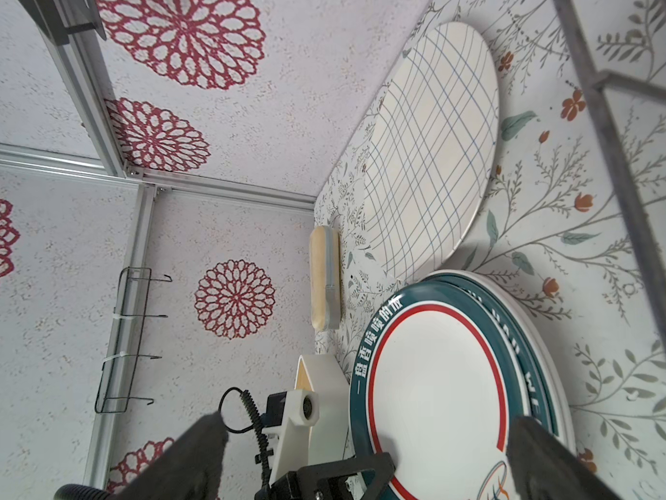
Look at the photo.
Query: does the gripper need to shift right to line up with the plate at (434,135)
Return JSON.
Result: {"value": true}
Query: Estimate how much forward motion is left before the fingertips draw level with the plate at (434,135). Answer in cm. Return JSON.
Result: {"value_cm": 30.2}
